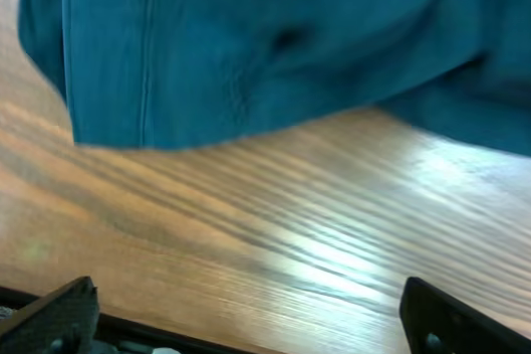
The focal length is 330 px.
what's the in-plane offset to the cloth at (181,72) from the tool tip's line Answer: 3.9 centimetres left and 4.5 centimetres up.
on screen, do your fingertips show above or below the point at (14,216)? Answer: Below.
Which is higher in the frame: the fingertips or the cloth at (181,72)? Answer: The cloth at (181,72).
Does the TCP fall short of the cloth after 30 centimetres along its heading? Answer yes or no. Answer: No.
